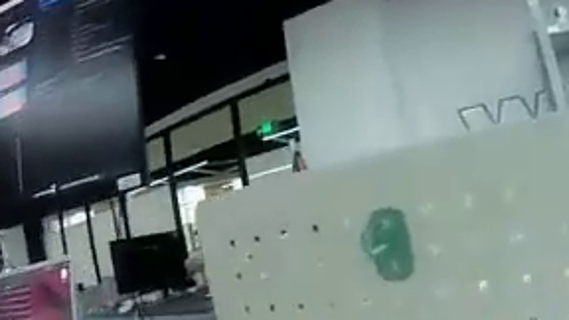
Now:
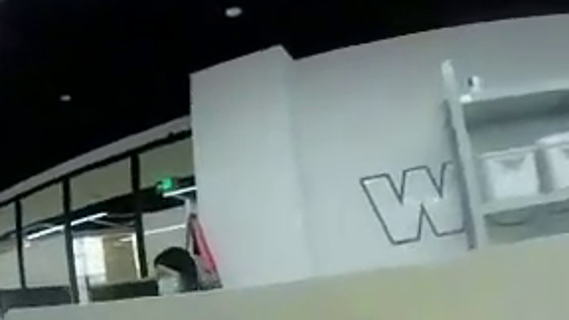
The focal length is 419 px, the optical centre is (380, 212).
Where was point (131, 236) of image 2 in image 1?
[234, 181]
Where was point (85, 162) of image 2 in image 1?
[186, 114]
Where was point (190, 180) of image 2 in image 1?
[292, 122]
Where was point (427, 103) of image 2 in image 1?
[518, 34]
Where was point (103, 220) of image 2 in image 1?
[204, 168]
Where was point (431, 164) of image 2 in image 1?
[525, 94]
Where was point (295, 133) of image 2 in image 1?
[392, 70]
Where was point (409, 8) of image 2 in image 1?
out of view
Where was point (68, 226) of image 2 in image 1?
[171, 177]
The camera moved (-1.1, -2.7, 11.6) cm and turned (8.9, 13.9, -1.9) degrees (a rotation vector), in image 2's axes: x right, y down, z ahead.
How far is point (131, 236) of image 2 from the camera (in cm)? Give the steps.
Match in image 1: (234, 181)
Lens distortion: too large to triangulate
Estimated depth ≈ 334.8 cm
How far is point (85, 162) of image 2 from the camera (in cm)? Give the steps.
Match in image 1: (186, 114)
Lens distortion: too large to triangulate
Estimated depth ≈ 349.8 cm
